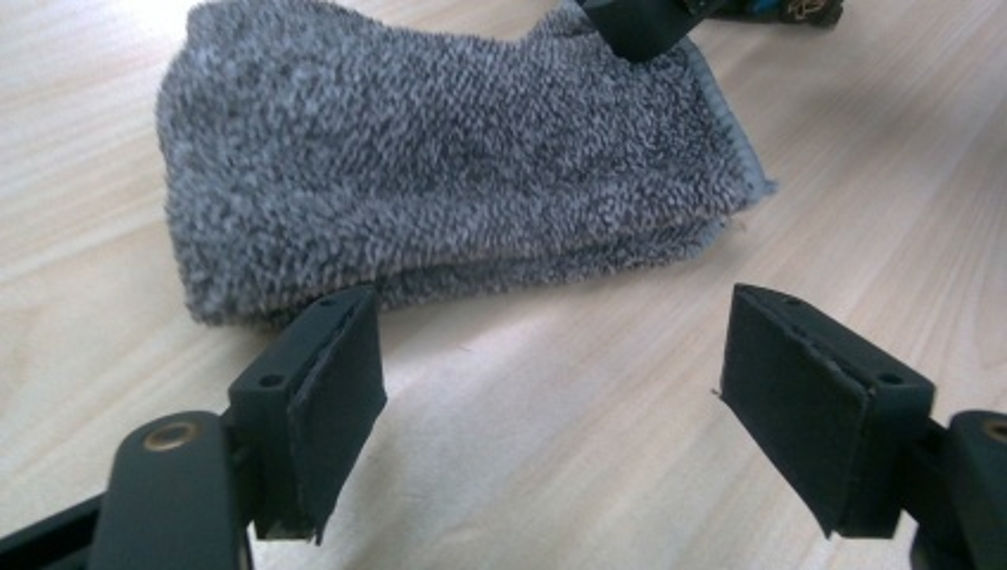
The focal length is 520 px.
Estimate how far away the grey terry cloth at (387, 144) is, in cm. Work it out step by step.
Actual size: about 13.9 cm
Edges: (167, 172), (723, 103)
Size in pixels = sqrt((723 - 167)^2 + (172 - 103)^2) = 560 px
Distance = focal length * actual size / size in pixels = 520 * 13.9 / 560 = 12.9 cm
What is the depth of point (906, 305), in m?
0.166
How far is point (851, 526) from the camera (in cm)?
6.9
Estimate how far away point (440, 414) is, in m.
0.128
